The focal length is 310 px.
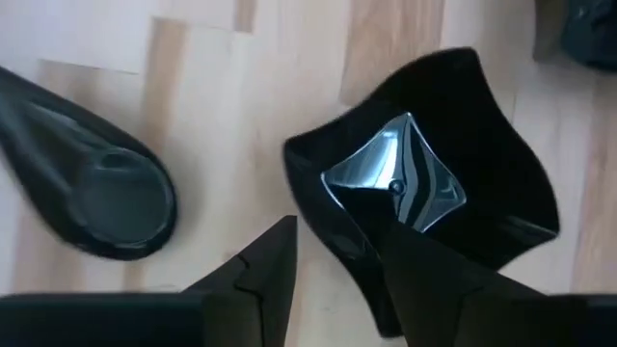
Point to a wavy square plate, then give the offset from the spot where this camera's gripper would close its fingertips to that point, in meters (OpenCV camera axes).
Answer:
(423, 183), offset (0.035, -0.016, 0.017)

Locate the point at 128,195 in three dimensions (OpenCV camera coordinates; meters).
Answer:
(-0.075, 0.008, 0.129)

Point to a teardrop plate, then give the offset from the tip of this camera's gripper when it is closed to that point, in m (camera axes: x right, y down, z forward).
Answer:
[96, 193], offset (-0.097, -0.012, 0.016)

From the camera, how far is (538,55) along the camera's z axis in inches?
6.18

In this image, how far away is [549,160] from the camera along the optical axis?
0.519 ft

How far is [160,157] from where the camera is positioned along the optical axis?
141 mm

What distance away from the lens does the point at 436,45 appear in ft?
0.500

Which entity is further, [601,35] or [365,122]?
[601,35]

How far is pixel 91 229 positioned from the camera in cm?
12.6

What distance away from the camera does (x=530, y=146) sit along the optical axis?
157 millimetres

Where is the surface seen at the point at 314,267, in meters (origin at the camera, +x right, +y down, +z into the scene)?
(0.002, 0.043, 0.148)

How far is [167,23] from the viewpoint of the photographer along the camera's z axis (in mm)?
141

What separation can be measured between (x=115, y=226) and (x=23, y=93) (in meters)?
0.060

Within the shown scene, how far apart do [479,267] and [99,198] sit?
0.136 meters

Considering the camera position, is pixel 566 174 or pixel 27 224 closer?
pixel 27 224

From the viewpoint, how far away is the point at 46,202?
0.123m

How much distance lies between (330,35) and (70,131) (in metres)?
0.118

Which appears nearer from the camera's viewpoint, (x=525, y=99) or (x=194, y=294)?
(x=194, y=294)

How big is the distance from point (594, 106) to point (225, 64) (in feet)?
0.613
